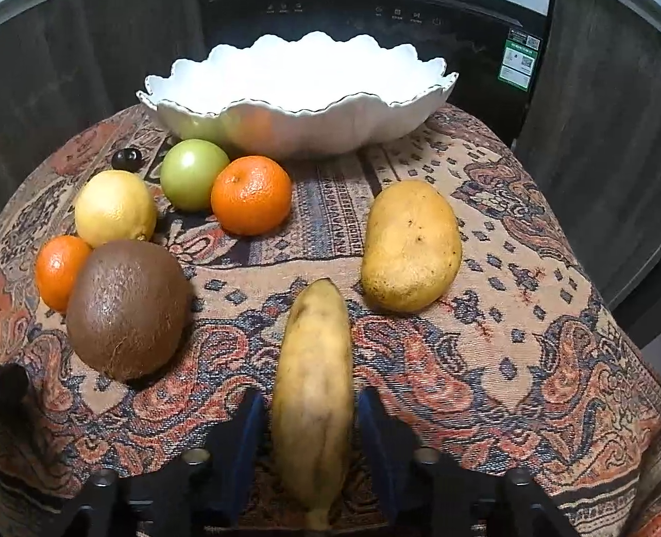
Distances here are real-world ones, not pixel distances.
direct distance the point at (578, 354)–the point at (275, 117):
216 millimeters.
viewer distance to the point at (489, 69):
339 millimeters.
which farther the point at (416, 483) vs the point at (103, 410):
The point at (103, 410).
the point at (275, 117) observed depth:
166 millimeters.
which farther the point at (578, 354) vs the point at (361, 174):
The point at (361, 174).
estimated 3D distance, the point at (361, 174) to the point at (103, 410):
219 millimeters.
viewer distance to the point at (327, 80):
331 millimeters.
